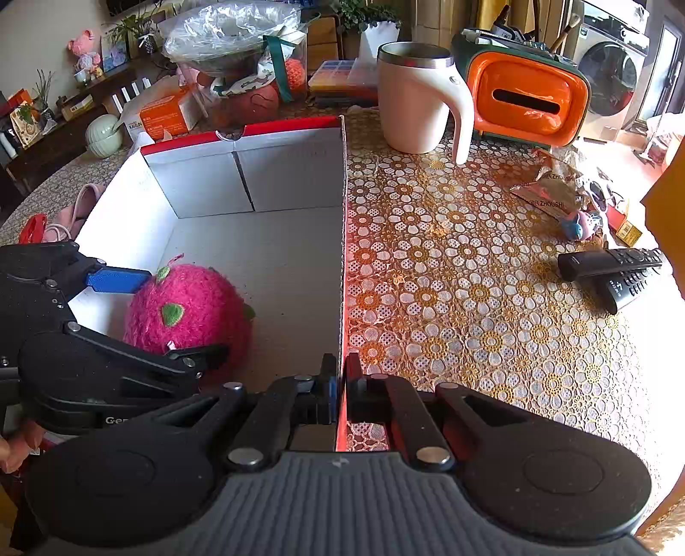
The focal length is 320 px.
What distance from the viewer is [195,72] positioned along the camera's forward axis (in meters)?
0.328

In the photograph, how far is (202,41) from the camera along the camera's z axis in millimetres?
265

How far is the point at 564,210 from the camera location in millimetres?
275

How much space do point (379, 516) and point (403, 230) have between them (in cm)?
26.1

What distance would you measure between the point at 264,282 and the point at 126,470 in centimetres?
23.3

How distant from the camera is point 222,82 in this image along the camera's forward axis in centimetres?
35.4

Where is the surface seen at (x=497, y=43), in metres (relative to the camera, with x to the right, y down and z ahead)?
(0.175, -0.303, 0.273)

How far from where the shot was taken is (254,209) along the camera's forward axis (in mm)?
315

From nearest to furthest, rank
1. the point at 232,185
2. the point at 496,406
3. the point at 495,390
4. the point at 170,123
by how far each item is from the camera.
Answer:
the point at 496,406 → the point at 495,390 → the point at 232,185 → the point at 170,123

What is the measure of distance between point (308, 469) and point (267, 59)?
1.438 feet

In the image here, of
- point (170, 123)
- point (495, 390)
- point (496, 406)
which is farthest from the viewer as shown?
point (170, 123)

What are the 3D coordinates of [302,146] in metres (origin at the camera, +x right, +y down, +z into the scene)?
(-0.045, -0.120, 0.246)

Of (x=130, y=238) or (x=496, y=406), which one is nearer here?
(x=496, y=406)

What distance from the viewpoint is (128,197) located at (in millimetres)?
234

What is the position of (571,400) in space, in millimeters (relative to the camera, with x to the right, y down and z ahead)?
(160, 83, 185)

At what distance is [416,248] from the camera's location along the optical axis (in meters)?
0.271

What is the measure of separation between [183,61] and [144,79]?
1312 mm

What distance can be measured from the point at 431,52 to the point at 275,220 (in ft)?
0.887

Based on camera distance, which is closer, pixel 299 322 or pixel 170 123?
pixel 299 322

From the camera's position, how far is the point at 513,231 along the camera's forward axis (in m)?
0.269

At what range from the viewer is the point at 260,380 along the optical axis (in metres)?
0.221

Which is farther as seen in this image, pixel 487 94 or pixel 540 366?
pixel 487 94

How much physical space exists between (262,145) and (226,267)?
0.386 feet
